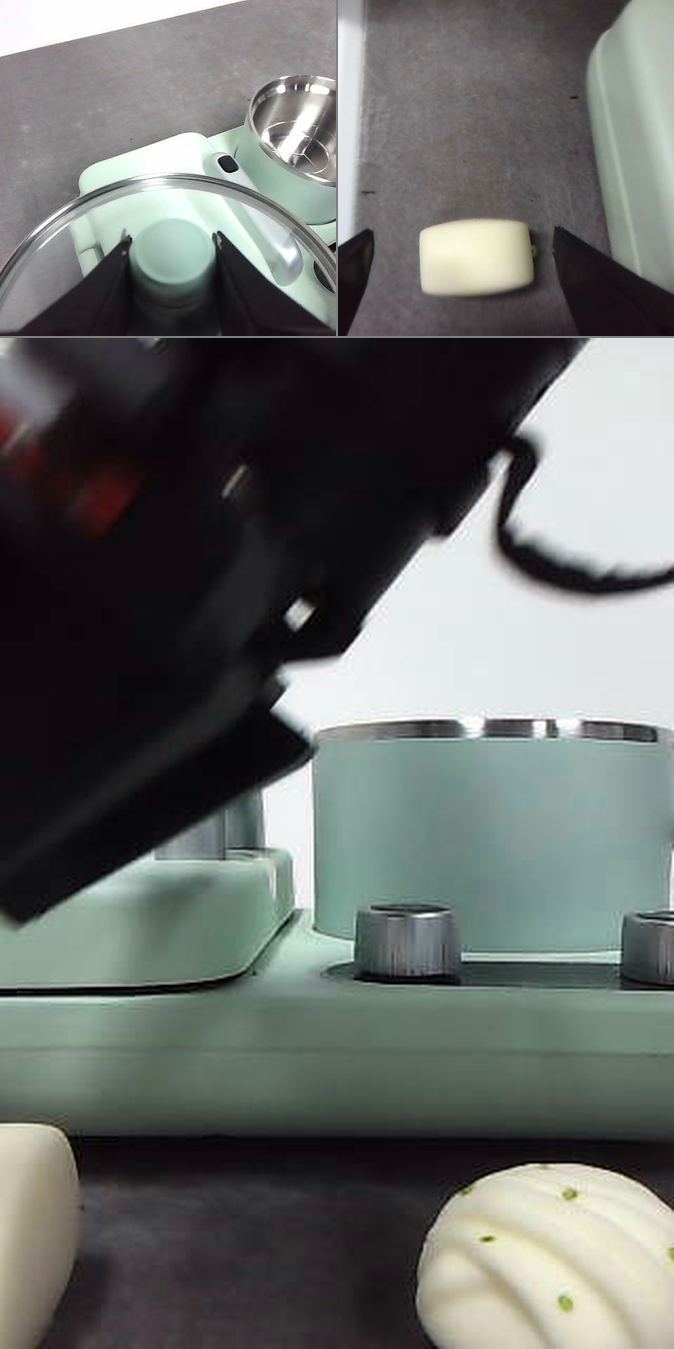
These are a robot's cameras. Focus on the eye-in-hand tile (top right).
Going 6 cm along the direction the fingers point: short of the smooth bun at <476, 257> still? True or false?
False
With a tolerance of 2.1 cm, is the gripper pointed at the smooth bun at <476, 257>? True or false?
False
